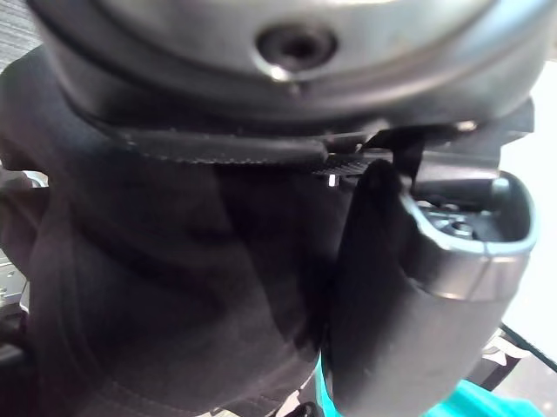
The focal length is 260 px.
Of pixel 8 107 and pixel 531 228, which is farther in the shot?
pixel 8 107

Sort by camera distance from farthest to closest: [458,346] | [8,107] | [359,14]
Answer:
[8,107] > [458,346] > [359,14]

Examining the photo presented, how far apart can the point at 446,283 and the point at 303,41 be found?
4.7 cm

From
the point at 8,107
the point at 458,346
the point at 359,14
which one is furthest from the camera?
the point at 8,107

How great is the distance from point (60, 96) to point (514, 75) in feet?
0.453

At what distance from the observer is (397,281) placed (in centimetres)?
5.2

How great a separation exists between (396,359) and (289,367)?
4.2 centimetres

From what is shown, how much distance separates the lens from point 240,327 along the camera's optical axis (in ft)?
0.267

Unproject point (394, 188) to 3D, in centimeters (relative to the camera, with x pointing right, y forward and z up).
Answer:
(2.2, 5.5, 0.7)

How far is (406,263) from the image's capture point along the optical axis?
5.0 cm

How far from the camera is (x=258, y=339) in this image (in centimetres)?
8.3

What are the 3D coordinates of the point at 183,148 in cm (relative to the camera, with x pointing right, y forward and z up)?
(-2.5, 6.2, 1.8)

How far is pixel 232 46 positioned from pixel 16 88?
0.130m

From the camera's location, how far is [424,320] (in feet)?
0.171

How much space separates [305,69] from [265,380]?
0.303 feet

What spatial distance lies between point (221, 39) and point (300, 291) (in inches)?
2.68

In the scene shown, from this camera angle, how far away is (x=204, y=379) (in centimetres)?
8.2

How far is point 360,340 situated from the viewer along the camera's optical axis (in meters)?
0.065

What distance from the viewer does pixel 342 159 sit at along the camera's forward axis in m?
0.074

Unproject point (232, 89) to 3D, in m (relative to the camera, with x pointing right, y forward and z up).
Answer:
(-0.010, 0.044, 0.023)

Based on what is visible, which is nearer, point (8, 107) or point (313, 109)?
point (313, 109)

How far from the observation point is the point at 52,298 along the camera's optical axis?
0.282 ft

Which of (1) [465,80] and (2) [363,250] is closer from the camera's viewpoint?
(1) [465,80]
